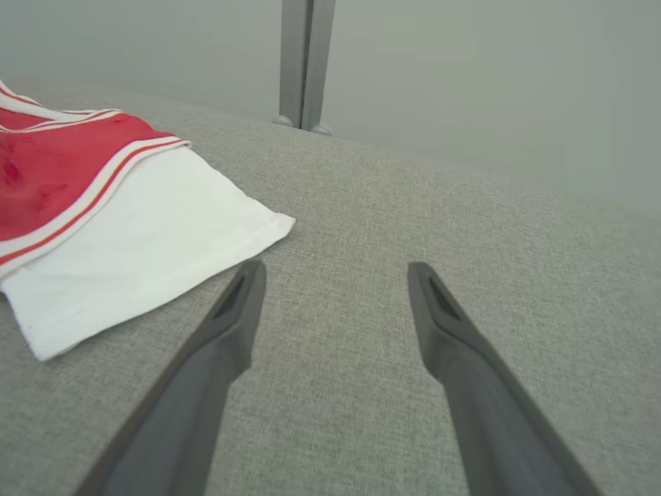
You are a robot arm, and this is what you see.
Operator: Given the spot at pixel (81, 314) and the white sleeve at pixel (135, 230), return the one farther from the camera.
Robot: The white sleeve at pixel (135, 230).
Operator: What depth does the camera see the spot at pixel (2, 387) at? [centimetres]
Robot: 13.7 centimetres.
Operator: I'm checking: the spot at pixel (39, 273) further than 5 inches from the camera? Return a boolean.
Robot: True
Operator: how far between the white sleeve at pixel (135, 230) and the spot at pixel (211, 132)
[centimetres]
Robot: 15.5 centimetres.
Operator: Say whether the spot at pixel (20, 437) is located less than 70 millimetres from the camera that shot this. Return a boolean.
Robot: False
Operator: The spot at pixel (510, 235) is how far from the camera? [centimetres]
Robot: 25.7 centimetres.
